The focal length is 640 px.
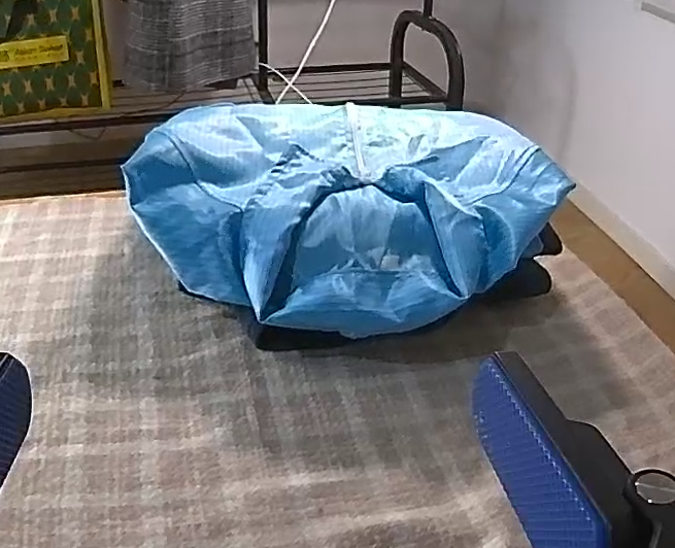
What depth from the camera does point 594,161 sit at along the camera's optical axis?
132.0 centimetres

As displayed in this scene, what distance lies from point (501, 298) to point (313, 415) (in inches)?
8.37

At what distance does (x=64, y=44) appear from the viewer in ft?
3.141

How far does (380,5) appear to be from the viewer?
1522 millimetres

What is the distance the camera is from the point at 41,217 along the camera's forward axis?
23.59 inches

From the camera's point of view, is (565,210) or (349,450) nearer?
(349,450)

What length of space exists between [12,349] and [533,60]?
1.425 metres

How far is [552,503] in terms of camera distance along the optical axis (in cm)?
8.9

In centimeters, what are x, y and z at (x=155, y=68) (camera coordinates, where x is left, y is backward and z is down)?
(27.7, -90.5, -31.3)

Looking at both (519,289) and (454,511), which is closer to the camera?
(454,511)

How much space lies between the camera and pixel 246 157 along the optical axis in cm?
52.9

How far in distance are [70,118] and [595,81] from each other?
108.3 cm

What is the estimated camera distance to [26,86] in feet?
3.195

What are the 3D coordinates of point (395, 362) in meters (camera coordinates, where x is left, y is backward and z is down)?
(-0.044, -0.477, 0.067)

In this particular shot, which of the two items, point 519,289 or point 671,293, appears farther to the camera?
point 671,293

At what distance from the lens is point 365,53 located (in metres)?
1.587

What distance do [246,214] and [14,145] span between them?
1.195 metres

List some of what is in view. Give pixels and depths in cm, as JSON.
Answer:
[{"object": "checked beige blanket", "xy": [162, 534], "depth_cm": 33.4}]
